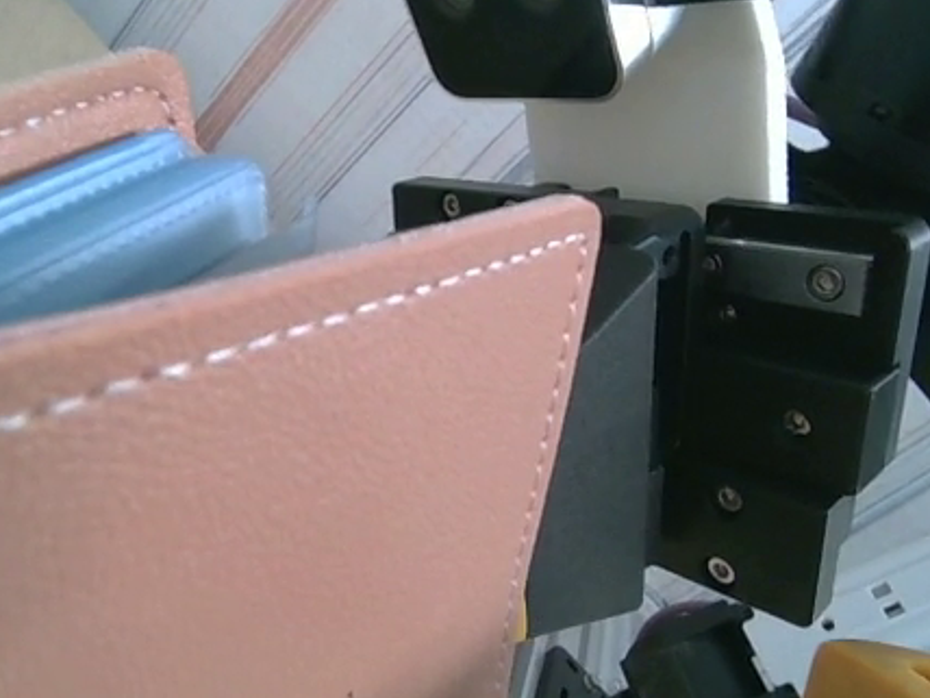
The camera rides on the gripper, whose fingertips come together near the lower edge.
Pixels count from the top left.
In gripper coordinates, how is the salmon-brown folding card holder near (51, 603) offset from the fingertips?
Left: 22 mm, then up: 34 mm, then back: 26 mm.
